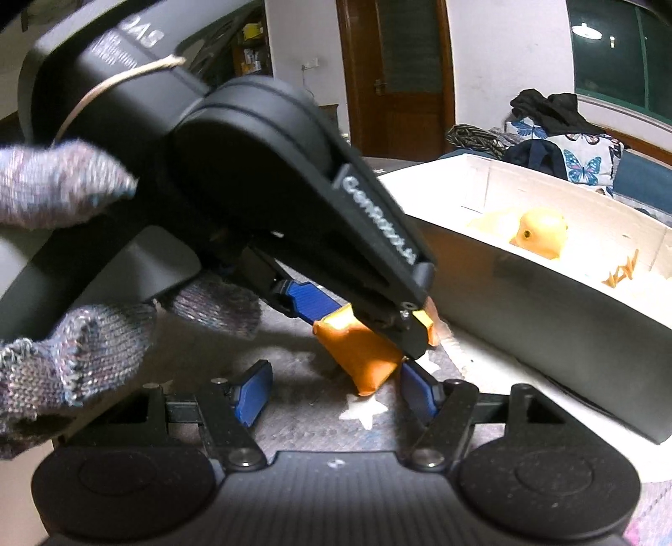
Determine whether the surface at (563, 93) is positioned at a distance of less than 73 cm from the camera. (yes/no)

No.

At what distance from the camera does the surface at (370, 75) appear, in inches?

80.4

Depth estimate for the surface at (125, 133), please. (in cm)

6.1

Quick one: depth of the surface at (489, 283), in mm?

163

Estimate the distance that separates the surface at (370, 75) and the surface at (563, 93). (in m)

1.498

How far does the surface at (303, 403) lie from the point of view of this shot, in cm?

16.6

